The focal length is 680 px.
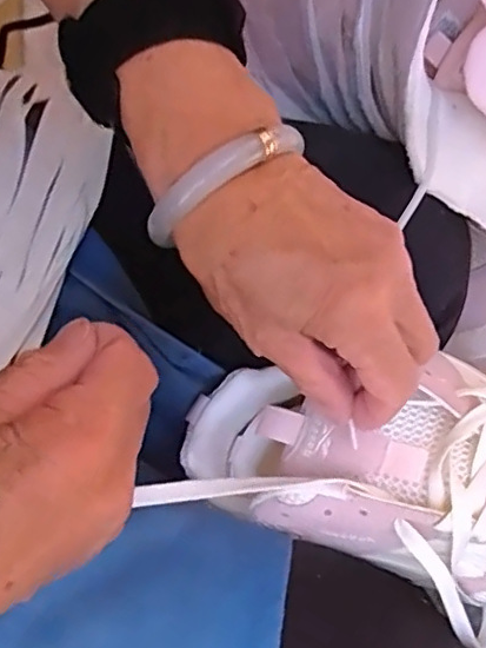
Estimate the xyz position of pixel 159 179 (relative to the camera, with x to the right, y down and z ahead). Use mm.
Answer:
(-27, -48, 251)

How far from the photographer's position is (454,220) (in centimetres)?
33.2

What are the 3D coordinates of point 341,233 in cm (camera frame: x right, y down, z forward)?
(3.6, -3.1, 24.4)

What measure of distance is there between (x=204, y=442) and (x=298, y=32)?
222 mm

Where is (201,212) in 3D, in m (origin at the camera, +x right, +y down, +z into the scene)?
(-0.012, -0.036, 0.244)

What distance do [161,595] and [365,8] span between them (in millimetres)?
287

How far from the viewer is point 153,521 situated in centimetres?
29.8

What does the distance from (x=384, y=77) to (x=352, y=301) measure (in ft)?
0.527

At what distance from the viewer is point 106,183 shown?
35.2 centimetres

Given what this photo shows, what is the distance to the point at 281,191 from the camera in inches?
9.73

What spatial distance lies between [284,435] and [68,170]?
6.48 inches

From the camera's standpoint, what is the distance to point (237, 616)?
272 mm

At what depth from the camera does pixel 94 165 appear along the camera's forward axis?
0.357 meters

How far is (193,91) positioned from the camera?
0.248 m

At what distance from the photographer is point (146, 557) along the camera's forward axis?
285 millimetres

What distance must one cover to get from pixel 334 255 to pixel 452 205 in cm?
12.2

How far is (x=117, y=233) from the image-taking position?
356 mm

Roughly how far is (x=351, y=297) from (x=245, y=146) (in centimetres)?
6.2
